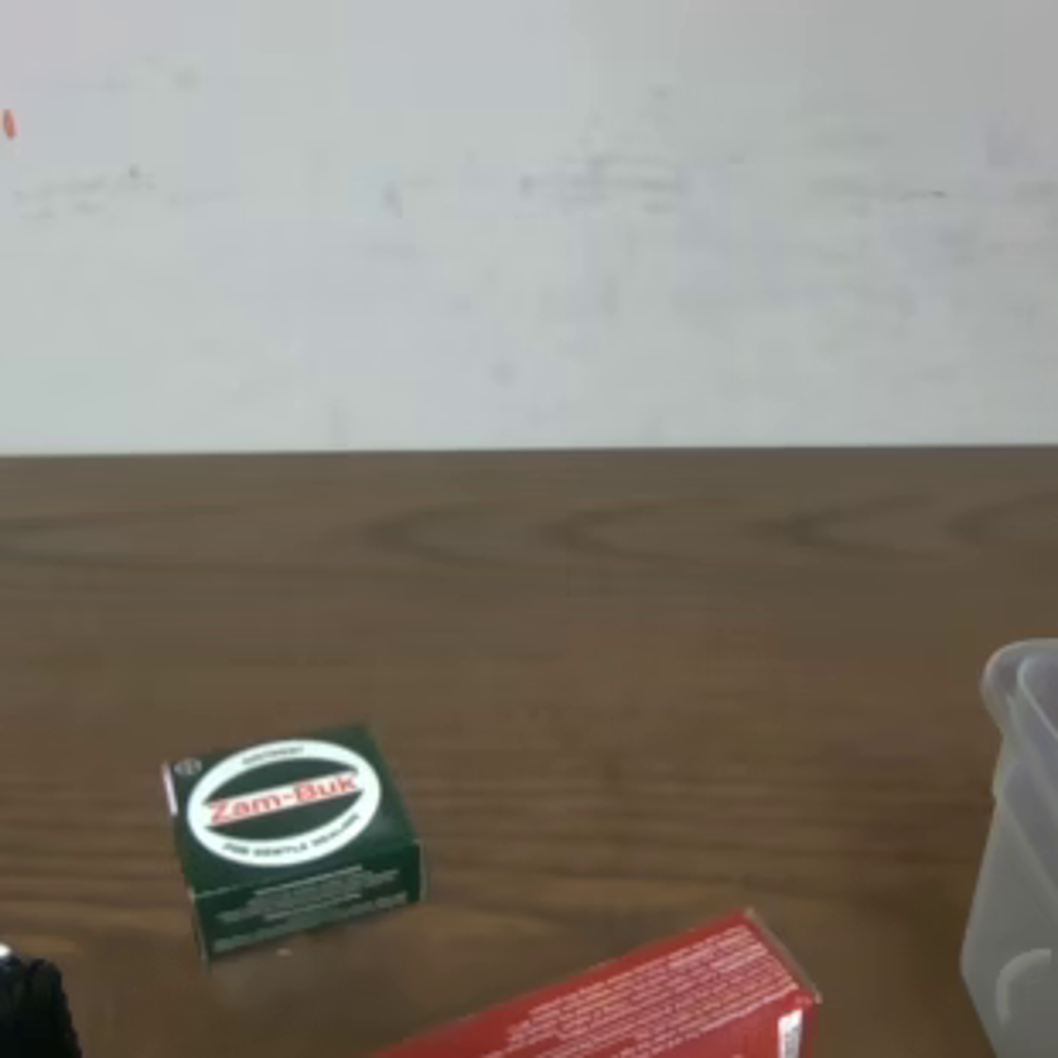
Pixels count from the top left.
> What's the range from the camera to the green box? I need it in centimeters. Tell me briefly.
That's 31 cm.
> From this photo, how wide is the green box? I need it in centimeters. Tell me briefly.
roughly 6 cm
